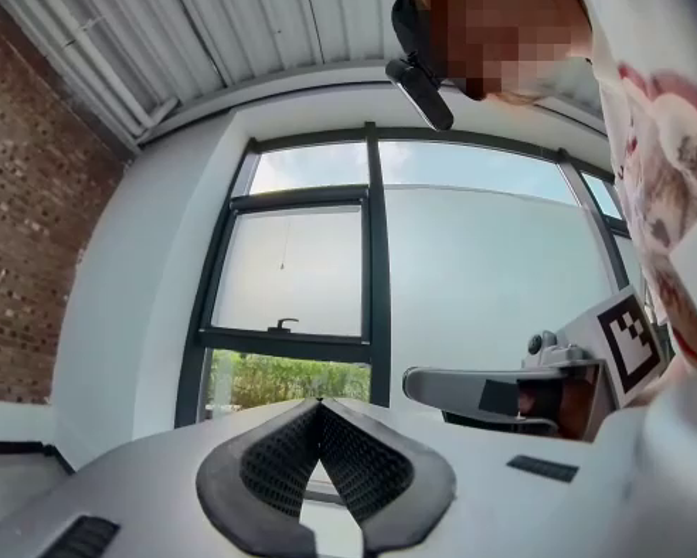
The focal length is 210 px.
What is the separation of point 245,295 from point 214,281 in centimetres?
20.9

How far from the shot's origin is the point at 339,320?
0.93m

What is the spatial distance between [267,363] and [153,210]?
1.10 metres

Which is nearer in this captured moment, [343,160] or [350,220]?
[350,220]

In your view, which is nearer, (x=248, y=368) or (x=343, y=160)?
(x=248, y=368)

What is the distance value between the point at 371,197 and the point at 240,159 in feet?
3.42

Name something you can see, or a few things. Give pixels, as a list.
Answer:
- tall window [286, 274]

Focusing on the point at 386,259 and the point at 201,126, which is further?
the point at 201,126

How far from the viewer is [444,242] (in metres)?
1.10

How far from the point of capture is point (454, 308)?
0.96 meters

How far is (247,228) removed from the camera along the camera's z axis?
117.4 centimetres

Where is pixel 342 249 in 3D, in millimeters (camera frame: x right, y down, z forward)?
(-31, -147, 1072)

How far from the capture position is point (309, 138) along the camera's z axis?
149.7 centimetres

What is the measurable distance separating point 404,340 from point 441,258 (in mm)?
462

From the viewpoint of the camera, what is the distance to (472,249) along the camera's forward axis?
3.547ft

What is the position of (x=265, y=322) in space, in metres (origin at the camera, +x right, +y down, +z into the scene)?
(-0.391, 0.204, 0.946)

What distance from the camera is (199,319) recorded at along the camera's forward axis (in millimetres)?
915

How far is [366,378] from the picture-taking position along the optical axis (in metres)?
0.88
